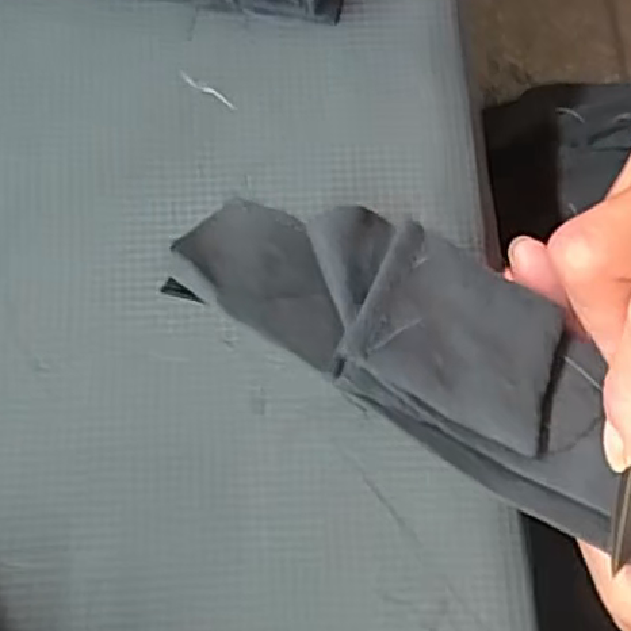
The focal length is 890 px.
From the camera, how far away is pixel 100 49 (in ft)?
1.035

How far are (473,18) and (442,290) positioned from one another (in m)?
1.046

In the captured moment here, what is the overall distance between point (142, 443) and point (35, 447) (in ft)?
0.111

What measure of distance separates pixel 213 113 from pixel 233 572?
15.2cm

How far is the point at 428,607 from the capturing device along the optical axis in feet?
0.920

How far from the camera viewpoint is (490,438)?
21.3 cm

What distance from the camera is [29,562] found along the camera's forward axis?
291 millimetres

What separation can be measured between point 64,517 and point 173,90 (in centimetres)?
14.6

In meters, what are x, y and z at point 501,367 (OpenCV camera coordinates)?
(0.046, 0.013, 0.217)

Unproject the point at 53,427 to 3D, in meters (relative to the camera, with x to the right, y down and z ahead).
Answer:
(-0.083, 0.035, 0.297)

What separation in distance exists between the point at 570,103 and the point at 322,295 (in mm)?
236

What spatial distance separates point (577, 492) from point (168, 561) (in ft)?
0.446

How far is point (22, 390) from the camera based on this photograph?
0.983ft

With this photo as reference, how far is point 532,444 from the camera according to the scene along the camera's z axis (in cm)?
21.4

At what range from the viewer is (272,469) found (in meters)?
0.292

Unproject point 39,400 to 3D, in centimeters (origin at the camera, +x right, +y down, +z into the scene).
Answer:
(-8.8, 2.6, 29.9)

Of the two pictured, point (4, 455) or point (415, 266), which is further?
point (4, 455)

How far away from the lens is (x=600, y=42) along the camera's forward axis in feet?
3.780

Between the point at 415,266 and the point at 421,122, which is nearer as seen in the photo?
the point at 415,266

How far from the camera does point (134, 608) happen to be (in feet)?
0.942
